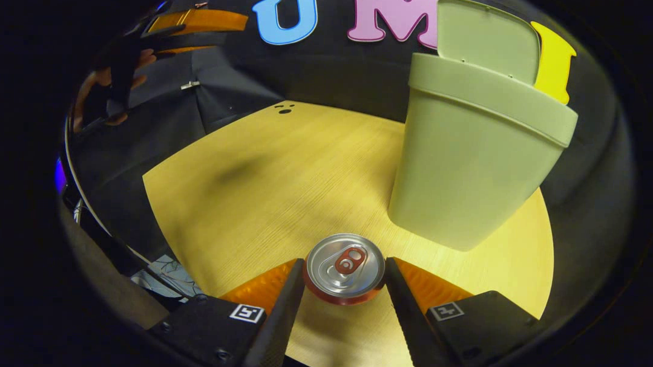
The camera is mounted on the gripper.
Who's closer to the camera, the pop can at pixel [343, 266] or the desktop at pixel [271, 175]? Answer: pop can
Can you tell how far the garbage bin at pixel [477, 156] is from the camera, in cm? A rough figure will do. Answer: 15
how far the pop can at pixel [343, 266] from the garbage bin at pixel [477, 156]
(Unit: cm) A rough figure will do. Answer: 17
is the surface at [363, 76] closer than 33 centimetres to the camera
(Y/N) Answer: N
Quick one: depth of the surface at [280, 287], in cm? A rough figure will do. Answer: 10
